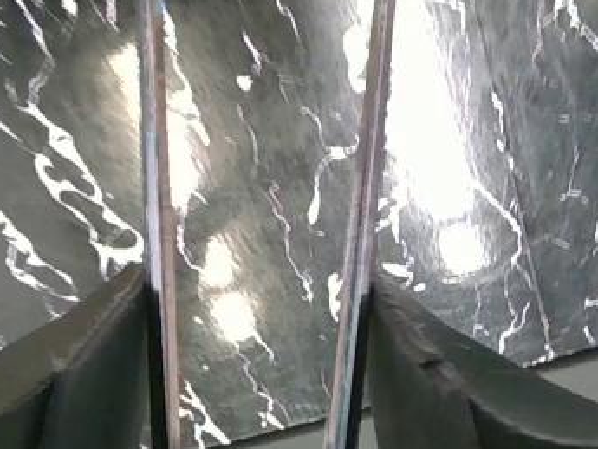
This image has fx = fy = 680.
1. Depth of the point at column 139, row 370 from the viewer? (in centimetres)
Around 12 centimetres.
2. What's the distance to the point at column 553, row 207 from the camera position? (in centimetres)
Around 35 centimetres.
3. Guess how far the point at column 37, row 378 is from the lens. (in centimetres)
Around 8 centimetres.
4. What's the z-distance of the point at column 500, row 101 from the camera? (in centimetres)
Around 33 centimetres.
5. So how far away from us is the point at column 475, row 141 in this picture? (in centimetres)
Around 34 centimetres.
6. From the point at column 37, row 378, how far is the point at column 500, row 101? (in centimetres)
Around 29 centimetres.
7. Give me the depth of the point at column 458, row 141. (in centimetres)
Around 34 centimetres.
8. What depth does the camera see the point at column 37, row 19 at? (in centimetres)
Around 31 centimetres.
